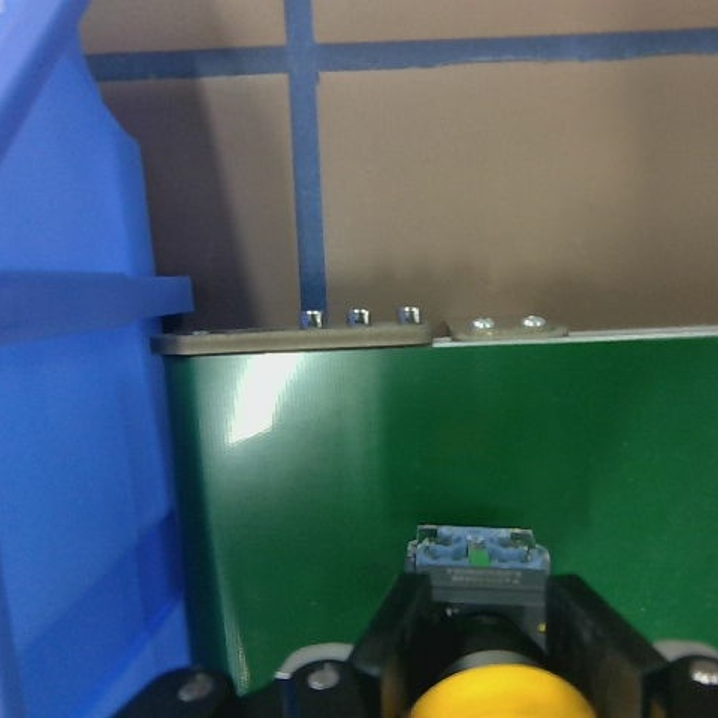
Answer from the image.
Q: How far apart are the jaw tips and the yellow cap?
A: The gap between the jaw tips and the yellow cap is about 1.8 inches.
